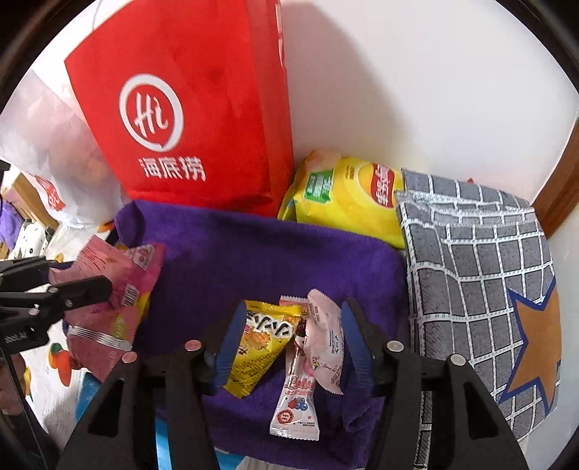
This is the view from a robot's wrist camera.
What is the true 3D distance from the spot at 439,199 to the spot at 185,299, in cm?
29cm
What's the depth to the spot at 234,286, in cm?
21cm
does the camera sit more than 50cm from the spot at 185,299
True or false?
False
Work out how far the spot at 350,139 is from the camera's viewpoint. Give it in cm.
25cm
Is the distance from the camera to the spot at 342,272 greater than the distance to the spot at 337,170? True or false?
False
